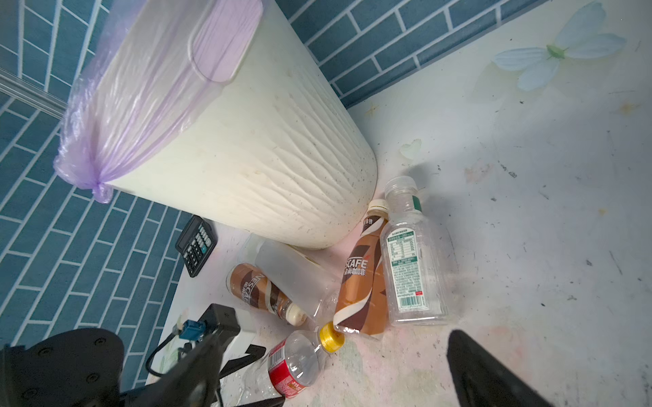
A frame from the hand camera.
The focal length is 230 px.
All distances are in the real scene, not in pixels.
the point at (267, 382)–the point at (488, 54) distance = 20 inches
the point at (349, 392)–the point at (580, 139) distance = 14 inches
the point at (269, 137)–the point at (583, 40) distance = 15 inches
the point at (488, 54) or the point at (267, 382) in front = the point at (267, 382)
